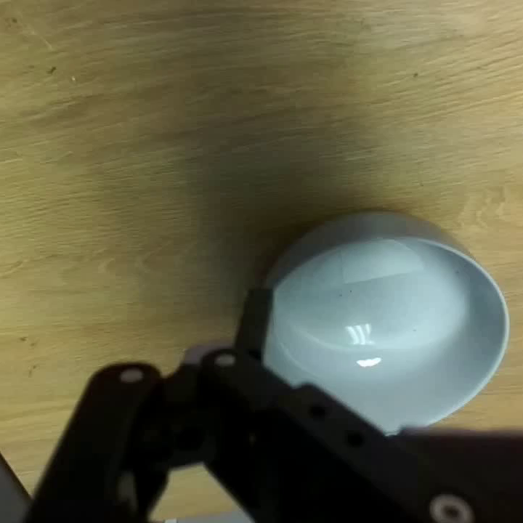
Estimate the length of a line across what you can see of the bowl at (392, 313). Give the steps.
Real span ≈ 17.4 cm
Opposite edges: (278, 261), (494, 372)
Span in pixels = sqrt((494 - 278)^2 + (372 - 261)^2) = 243 px
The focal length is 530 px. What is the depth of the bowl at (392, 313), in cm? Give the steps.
Distance = focal length * real span / span in pixels = 530 * 17.4 / 243 = 38.0 cm
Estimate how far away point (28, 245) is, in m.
0.376
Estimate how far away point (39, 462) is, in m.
0.499
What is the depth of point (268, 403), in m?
0.094
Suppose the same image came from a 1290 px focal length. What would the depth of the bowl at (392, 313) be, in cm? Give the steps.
Distance = focal length * real span / span in pixels = 1290 * 17.4 / 243 = 92.4 cm
